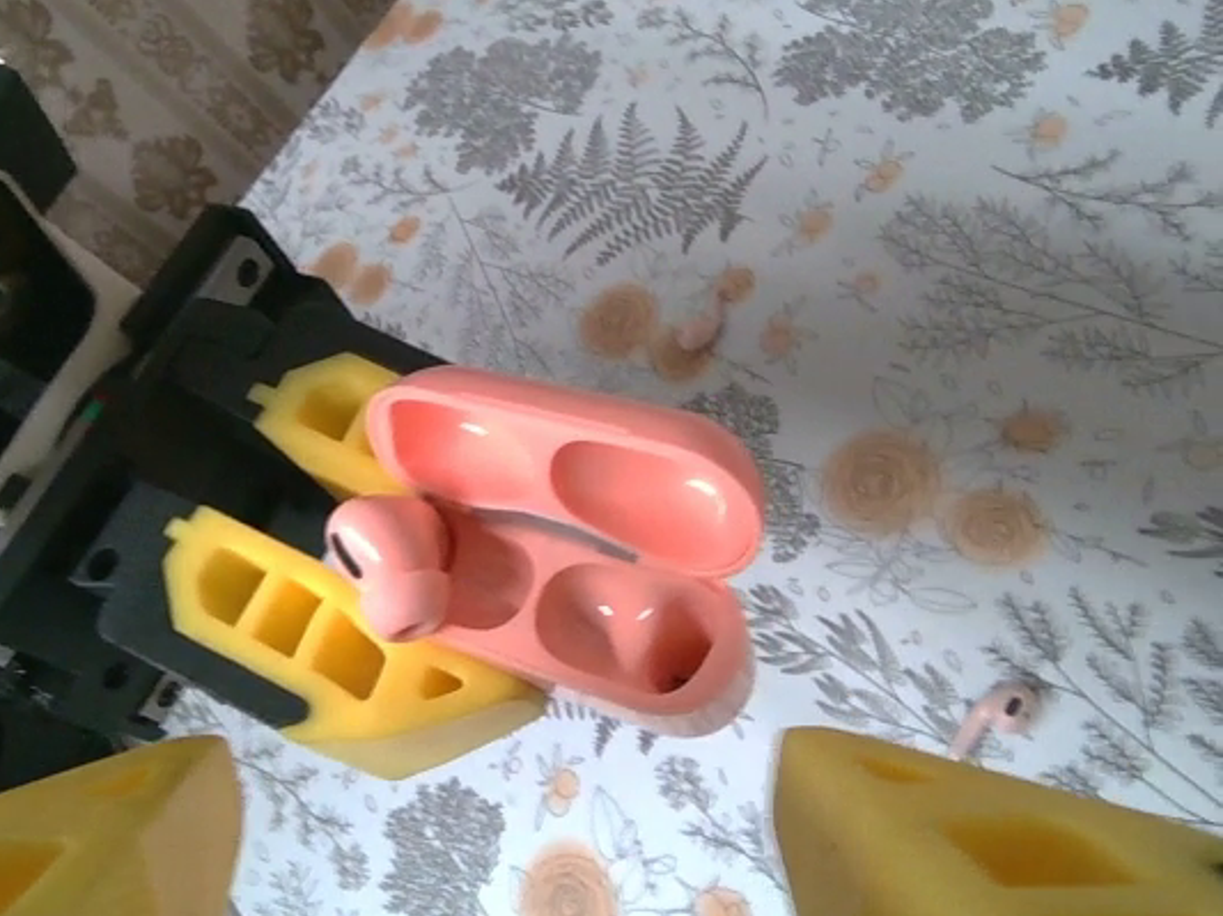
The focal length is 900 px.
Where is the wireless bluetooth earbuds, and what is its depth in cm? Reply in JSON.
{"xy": [388, 563], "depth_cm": 12.6}
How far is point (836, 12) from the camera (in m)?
0.444
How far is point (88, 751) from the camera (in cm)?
46.6
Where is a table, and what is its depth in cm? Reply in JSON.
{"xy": [948, 157], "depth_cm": 37.8}
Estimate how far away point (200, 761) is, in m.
0.084
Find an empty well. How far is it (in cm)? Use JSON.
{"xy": [616, 625], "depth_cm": 12.7}
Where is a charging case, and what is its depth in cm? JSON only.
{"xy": [673, 673], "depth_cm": 12.4}
